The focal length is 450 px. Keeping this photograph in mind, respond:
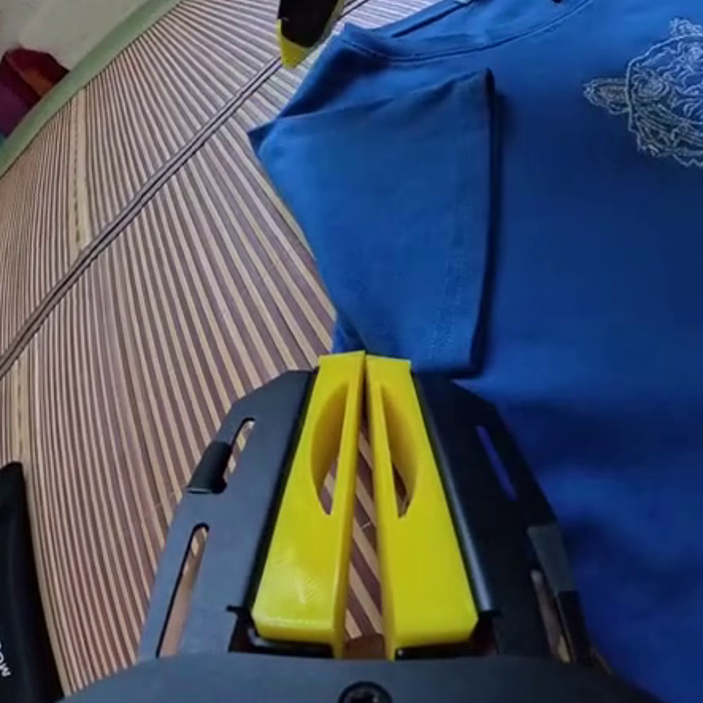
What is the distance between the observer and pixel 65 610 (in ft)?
1.015

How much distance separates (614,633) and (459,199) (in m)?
0.246

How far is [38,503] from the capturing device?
38.4cm

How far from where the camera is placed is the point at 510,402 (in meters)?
0.209

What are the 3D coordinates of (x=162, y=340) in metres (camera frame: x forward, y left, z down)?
(0.366, 0.163, -0.010)

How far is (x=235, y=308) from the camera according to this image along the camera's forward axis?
0.331 metres

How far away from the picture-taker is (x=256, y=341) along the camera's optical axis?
307 millimetres

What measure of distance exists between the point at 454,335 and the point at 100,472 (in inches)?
12.30

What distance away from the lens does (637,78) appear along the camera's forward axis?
0.246 metres

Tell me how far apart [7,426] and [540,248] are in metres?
0.630

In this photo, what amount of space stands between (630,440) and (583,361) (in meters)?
0.045

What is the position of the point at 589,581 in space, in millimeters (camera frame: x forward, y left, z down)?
(164, -105, 100)

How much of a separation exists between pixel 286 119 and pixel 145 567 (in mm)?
382

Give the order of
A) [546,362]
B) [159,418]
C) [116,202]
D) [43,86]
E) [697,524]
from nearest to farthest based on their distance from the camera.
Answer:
[697,524], [546,362], [159,418], [116,202], [43,86]

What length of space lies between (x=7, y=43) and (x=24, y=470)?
1672 millimetres

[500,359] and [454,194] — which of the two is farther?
[454,194]

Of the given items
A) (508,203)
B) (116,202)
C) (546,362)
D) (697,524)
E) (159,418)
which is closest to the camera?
(697,524)

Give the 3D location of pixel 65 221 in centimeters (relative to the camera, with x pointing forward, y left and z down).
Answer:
(61.0, 45.3, -20.9)

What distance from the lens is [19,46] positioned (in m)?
1.132

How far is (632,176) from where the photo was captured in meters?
0.224

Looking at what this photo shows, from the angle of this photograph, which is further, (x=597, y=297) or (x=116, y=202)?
(x=116, y=202)

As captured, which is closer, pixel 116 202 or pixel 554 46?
pixel 554 46

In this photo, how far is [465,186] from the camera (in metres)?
0.261
